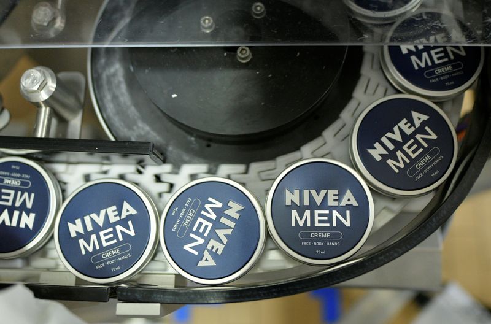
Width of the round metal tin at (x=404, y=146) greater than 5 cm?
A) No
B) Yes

B

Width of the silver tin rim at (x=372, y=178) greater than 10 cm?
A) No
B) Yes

A

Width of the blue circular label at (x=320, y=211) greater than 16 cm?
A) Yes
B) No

B

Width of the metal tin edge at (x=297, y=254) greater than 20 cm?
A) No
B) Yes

A

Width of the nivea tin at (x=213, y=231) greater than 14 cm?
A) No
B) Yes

A

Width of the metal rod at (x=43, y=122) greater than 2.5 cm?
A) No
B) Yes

A

